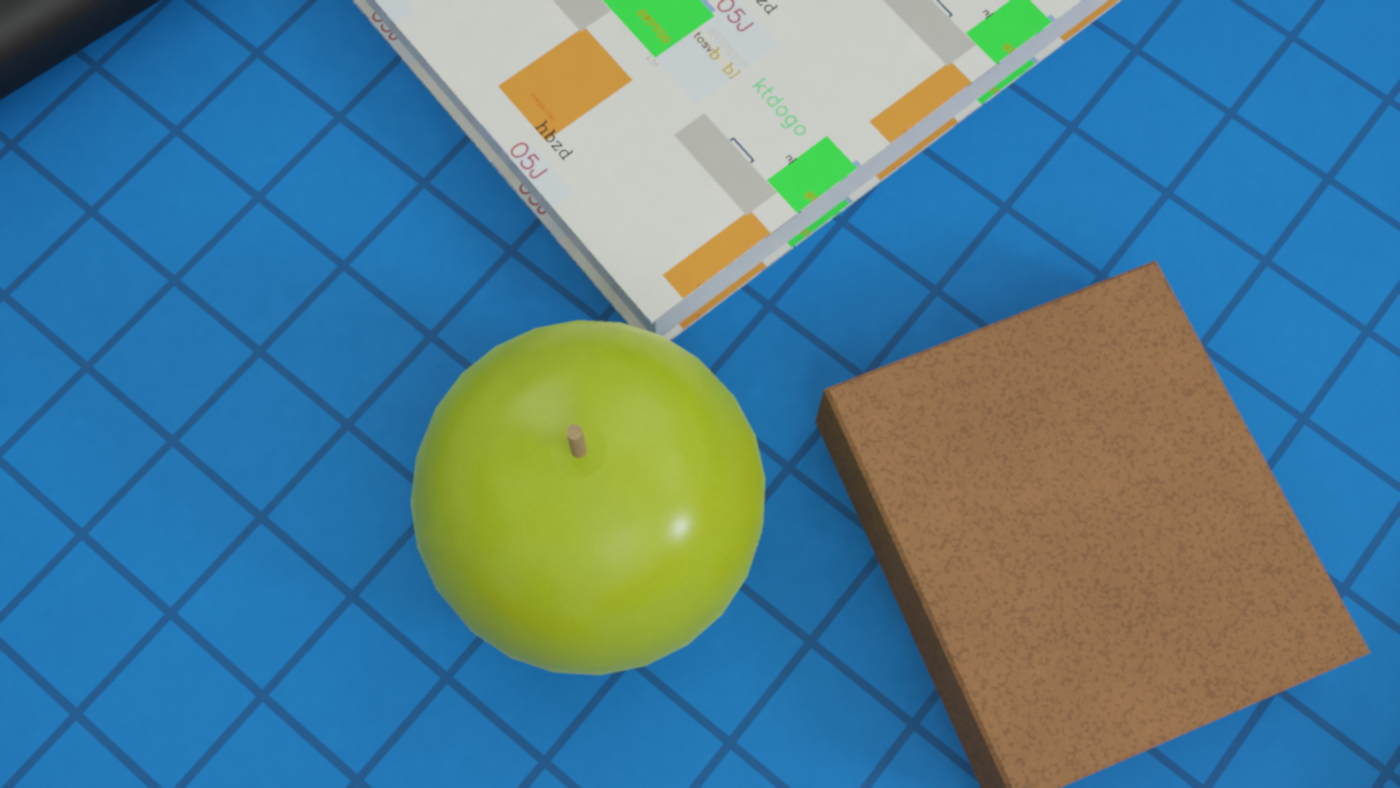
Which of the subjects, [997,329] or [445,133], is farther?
[445,133]

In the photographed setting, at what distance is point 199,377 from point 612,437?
10.9 centimetres

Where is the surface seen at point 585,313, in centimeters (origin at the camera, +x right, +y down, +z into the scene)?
(-2.4, -1.7, 31.3)

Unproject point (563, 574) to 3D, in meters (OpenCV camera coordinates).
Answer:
(-0.022, 0.029, 0.242)

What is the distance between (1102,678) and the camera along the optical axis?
0.880ft

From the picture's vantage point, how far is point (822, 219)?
1.048 feet

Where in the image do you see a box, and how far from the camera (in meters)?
[1082,533], 0.277 meters

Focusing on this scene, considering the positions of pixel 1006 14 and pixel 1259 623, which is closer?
pixel 1259 623

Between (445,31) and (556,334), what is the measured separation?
8.9 centimetres

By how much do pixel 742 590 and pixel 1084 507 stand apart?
0.067 m

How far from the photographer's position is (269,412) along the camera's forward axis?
306mm

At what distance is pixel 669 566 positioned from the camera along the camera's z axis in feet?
0.807

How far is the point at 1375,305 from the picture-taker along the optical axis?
31.5 cm

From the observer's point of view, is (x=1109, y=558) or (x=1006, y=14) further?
(x=1006, y=14)

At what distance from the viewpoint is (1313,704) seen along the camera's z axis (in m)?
0.289

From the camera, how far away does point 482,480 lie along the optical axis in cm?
24.6

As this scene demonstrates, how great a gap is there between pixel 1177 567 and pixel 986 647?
3.8 cm

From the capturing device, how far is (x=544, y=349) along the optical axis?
0.255 m
